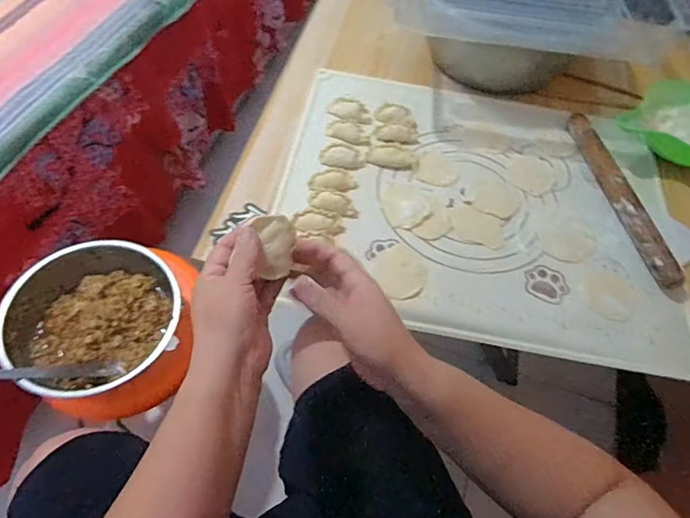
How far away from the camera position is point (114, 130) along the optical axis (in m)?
0.864

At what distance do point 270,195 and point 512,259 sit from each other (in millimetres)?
304

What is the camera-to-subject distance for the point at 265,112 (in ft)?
2.234

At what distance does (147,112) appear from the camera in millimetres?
932

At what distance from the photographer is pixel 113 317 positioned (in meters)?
0.673

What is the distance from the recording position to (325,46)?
761mm

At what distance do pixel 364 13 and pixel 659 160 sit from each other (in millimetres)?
526

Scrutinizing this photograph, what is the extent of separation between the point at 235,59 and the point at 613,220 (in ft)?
3.249

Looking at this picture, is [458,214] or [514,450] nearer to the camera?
[514,450]

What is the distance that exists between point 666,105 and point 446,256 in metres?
0.460

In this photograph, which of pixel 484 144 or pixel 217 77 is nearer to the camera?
pixel 484 144

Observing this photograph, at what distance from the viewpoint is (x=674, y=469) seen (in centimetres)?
66.1

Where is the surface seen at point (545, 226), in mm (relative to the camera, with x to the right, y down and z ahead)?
(250, -40, 584)

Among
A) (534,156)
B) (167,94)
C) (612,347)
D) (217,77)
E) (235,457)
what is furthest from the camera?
(217,77)

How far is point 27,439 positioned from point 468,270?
78.6cm

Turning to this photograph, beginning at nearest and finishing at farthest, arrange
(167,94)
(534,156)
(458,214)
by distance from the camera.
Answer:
(458,214) → (534,156) → (167,94)

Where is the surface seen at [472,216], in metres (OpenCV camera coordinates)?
(0.160, -0.053, 0.586)

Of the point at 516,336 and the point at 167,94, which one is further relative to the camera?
the point at 167,94

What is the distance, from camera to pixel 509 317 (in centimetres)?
51.6

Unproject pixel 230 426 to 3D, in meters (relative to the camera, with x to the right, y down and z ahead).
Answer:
(-0.079, 0.116, 0.325)

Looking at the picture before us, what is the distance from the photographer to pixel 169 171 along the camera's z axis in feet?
3.477

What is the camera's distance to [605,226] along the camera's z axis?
59.3 centimetres

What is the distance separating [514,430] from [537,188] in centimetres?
36.1
